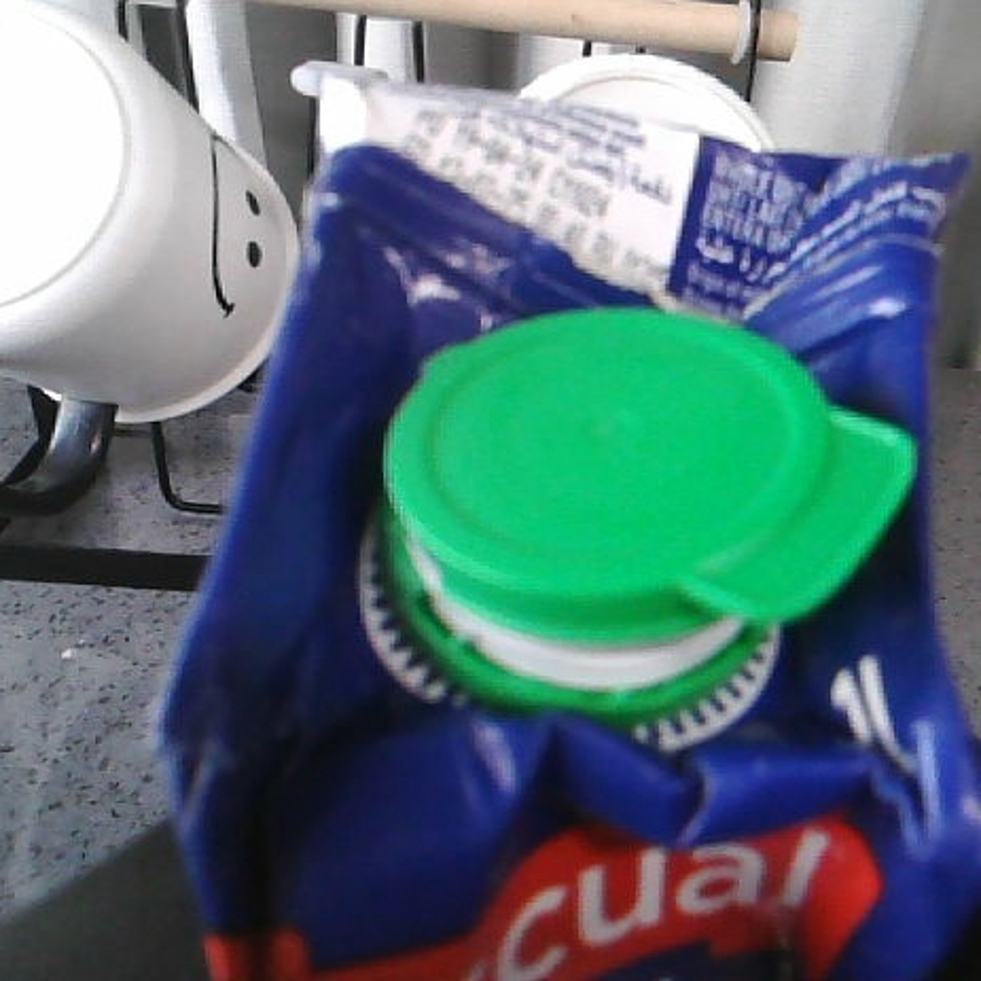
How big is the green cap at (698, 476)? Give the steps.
Actual size ≈ 3.3 cm
Edges: (384, 476), (910, 476)
Size in the image = 910 − 384 = 526 px
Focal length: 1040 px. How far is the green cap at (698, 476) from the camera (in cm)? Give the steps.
Depth = focal length × actual size / size in the image = 1040 × 3.3 / 526 = 6.5 cm
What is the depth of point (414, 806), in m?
0.062
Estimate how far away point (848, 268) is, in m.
0.077
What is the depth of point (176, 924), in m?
0.063
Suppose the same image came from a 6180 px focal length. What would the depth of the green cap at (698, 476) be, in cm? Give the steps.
Depth = focal length × actual size / size in the image = 6180 × 3.3 / 526 = 38.8 cm
